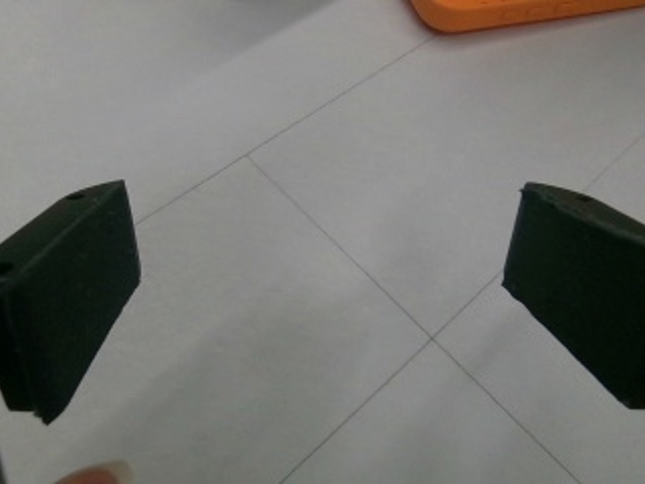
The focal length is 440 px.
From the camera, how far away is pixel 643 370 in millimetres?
69

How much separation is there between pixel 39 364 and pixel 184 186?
3.94 inches

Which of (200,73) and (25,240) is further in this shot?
(200,73)

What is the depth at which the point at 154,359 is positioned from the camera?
0.405 ft

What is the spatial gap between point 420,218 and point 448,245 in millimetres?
13

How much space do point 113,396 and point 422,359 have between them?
88mm

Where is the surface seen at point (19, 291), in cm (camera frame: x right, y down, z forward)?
(-4.3, 0.7, 5.8)

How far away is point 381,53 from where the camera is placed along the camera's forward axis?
0.641 feet

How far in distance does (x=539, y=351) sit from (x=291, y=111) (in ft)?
0.398

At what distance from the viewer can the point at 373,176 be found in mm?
162

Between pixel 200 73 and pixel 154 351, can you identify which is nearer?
pixel 154 351

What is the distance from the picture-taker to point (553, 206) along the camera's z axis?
8.2cm

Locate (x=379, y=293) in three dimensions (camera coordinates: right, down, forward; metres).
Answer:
(0.018, 0.016, 0.139)

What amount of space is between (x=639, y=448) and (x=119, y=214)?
0.143 m

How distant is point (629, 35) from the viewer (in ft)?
0.688

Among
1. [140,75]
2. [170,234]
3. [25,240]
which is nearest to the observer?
[25,240]

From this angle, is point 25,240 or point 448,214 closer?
point 25,240

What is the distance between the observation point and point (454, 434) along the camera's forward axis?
0.119 metres

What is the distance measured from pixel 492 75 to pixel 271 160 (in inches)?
4.13

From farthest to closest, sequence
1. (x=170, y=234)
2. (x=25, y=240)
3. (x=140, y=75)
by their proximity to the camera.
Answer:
1. (x=140, y=75)
2. (x=170, y=234)
3. (x=25, y=240)

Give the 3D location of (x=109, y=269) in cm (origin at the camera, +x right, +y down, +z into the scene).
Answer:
(-4.1, 0.5, 8.2)

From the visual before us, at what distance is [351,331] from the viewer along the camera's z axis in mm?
132

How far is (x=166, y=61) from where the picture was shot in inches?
7.34
